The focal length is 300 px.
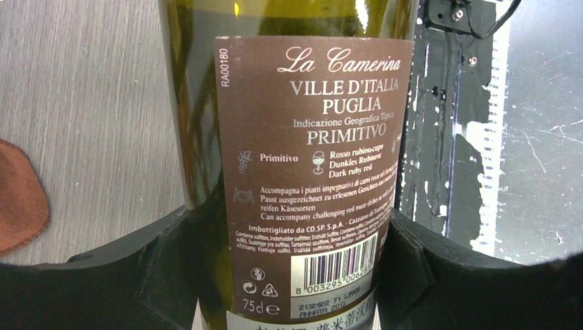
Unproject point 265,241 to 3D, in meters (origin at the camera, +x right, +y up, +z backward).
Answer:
(-0.007, -0.020, -0.078)

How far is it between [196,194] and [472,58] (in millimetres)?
375

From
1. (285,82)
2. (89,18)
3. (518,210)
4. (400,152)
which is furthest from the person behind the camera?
(518,210)

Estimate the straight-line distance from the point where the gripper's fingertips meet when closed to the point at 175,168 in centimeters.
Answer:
16.1

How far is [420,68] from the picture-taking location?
0.332 meters

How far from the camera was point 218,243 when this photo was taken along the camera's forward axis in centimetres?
8.5

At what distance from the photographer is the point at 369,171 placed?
78mm

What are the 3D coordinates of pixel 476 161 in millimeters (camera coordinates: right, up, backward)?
(215, 6, -341)

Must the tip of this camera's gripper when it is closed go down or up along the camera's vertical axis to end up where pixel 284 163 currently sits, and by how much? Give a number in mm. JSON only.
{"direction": "up", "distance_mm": 19}

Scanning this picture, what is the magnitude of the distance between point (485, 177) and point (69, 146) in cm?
42.8

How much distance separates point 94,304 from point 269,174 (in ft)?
0.148

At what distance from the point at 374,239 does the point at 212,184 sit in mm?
51

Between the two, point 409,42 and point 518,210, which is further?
point 518,210

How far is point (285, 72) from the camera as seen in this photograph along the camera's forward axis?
62 mm

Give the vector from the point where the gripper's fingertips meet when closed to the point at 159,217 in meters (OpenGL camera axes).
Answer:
(-0.117, -0.028, -0.118)

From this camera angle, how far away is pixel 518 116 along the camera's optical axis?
35.6 centimetres

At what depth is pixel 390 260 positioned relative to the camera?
10.2 cm

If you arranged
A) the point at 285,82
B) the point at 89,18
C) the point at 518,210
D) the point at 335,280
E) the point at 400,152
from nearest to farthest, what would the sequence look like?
the point at 285,82
the point at 335,280
the point at 89,18
the point at 400,152
the point at 518,210

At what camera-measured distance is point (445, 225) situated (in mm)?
331

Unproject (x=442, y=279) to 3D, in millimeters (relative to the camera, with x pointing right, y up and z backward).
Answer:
(34, -26, -67)

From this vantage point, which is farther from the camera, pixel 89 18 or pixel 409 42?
pixel 89 18

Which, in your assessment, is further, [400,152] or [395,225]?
[400,152]

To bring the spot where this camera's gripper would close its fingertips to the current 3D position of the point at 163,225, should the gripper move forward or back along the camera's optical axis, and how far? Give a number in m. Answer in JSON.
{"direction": "back", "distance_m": 0.046}

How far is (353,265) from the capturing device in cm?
8.7

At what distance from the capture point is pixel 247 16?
0.060 m

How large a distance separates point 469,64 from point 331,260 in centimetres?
35.7

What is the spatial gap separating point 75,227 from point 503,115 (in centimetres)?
46.5
